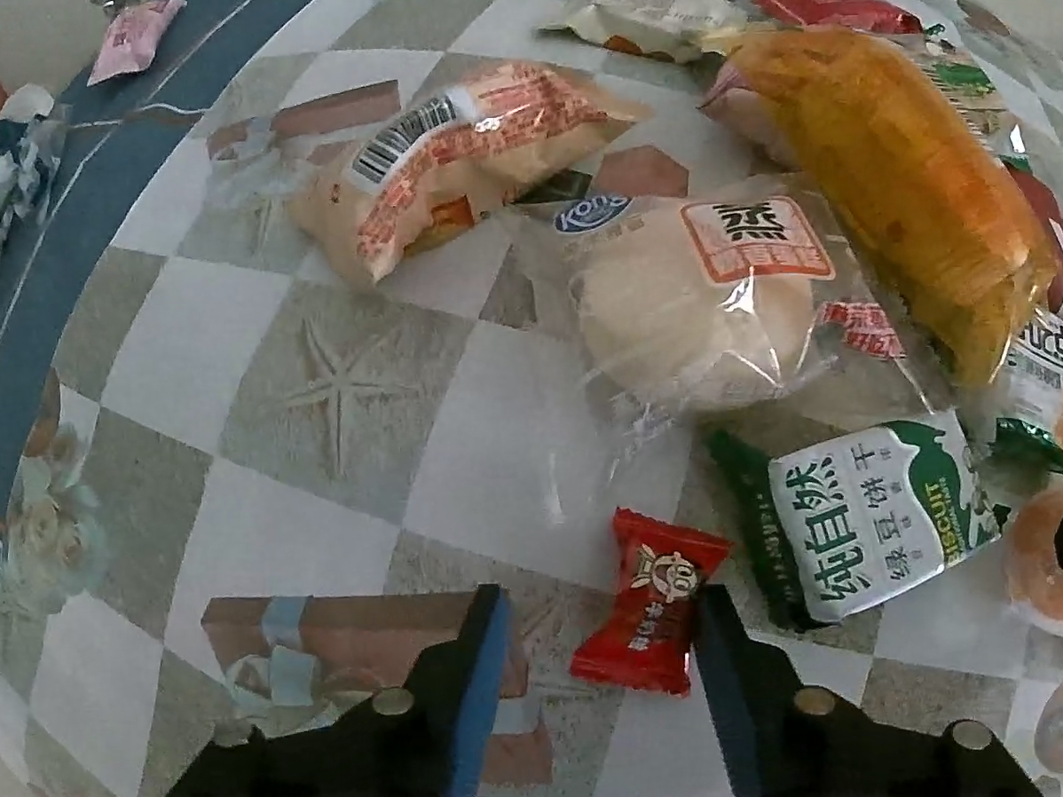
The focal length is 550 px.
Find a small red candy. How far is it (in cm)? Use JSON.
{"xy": [641, 649], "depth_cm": 11.6}
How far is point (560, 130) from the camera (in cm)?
13.2
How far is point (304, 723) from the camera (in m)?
0.116
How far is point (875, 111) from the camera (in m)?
0.100
